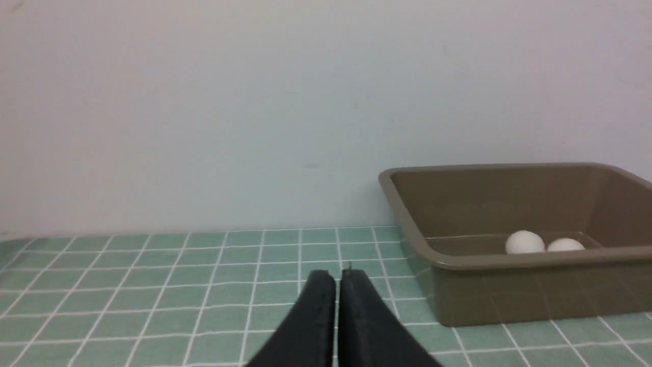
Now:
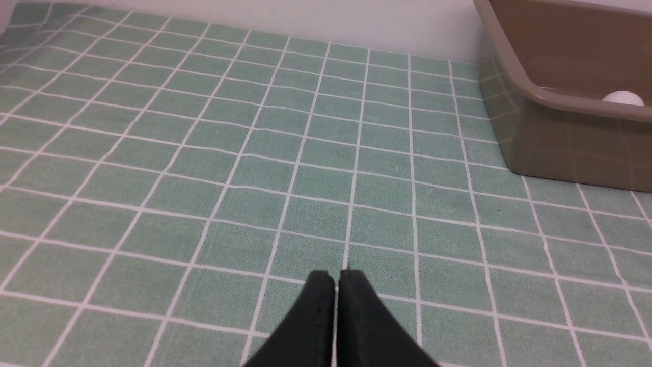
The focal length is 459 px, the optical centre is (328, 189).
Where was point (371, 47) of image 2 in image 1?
[302, 227]
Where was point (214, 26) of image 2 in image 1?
[155, 236]
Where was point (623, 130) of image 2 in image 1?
[520, 273]
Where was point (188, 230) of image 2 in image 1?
out of view
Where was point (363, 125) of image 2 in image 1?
hidden
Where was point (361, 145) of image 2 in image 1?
hidden
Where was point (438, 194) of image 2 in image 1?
hidden
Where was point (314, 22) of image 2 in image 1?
[246, 216]
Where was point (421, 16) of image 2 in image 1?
[338, 195]
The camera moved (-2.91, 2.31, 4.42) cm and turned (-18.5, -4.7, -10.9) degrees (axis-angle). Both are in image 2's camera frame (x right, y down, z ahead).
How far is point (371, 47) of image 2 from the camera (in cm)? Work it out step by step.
In image 1: (302, 227)
Lens distortion: small
Corrected for the turn = (302, 227) rotated by (18.5, 4.7, 10.9) degrees = (347, 75)
Parallax in y = 75 − 47 = 28 px
Pixels from centre = 75 − 189 = -114 px
Depth = (focal length × move down − pixels from centre × move ahead) ÷ parallax = (459 × 2.31 − (-114) × 4.42) ÷ 28 = (1060.29 − (-503.88)) ÷ 28 = 1564.17 ÷ 28 = 55.9 cm
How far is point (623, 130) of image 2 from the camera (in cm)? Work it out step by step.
In image 1: (520, 273)
Lens distortion: small
Corrected for the turn = (520, 273) rotated by (18.5, 4.7, 10.9) degrees = (556, 164)
Parallax in x = 556 − 623 = -67 px
Pixels from centre = 556 − 328 = 228 px
Depth = (focal length × move right − pixels from centre × move ahead) ÷ parallax = (459 × (-2.91) − 228 × 4.42) ÷ (-67) = (-1335.69 − 1007.76) ÷ (-67) = -2343.45 ÷ (-67) = 35.0 cm
